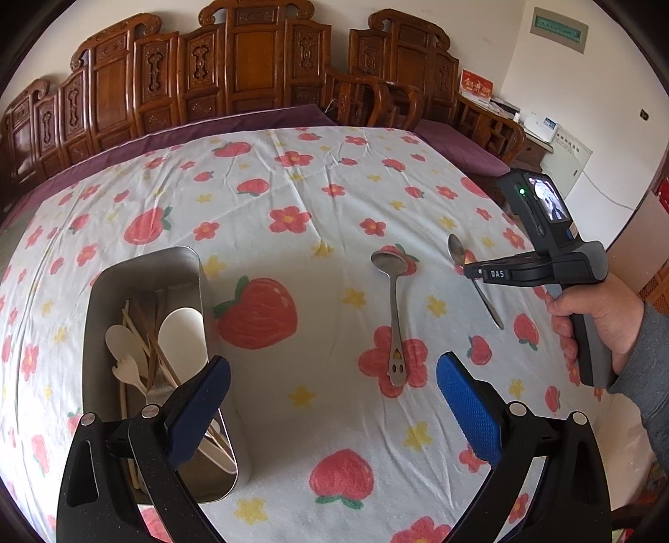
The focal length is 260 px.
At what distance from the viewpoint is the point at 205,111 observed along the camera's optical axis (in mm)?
849

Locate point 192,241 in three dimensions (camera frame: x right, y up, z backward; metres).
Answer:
(-0.175, 0.053, -0.281)

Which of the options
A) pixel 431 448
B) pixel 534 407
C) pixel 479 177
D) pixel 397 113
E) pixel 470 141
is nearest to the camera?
pixel 431 448

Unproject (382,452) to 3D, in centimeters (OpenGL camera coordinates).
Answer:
(3.9, -13.6, -17.3)

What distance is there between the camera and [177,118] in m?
0.811

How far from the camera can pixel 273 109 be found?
962mm

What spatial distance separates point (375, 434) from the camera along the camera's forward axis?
7.19 inches

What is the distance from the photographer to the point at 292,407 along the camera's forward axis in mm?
189

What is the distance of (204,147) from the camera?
17.40 inches

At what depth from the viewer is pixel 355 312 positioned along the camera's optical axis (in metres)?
0.252

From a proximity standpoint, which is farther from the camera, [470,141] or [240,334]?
[470,141]

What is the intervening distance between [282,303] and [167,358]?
0.122 m

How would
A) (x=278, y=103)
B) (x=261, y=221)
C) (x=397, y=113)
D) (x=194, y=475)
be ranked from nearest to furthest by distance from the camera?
1. (x=194, y=475)
2. (x=261, y=221)
3. (x=397, y=113)
4. (x=278, y=103)

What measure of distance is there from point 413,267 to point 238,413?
0.799ft

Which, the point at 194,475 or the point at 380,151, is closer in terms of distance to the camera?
the point at 194,475

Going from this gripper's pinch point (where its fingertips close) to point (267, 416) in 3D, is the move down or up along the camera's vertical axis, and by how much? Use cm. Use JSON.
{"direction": "down", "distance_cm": 7.1}

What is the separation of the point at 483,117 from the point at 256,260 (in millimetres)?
1432

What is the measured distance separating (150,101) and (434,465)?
55.84 inches

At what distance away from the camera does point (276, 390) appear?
0.196 meters

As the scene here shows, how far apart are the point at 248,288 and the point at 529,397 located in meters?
0.335

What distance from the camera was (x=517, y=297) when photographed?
0.296 metres

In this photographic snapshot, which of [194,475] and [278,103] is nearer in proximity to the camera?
[194,475]

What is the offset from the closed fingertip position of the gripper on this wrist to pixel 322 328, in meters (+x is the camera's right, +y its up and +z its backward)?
(-0.010, -0.006, -0.105)

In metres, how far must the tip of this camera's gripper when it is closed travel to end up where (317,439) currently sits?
0.099

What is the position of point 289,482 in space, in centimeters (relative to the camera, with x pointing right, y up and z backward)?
(-3.4, -15.1, -15.1)

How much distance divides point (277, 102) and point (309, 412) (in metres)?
1.227

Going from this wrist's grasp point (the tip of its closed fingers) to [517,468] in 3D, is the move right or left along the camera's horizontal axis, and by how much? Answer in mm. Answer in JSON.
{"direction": "right", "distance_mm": 47}
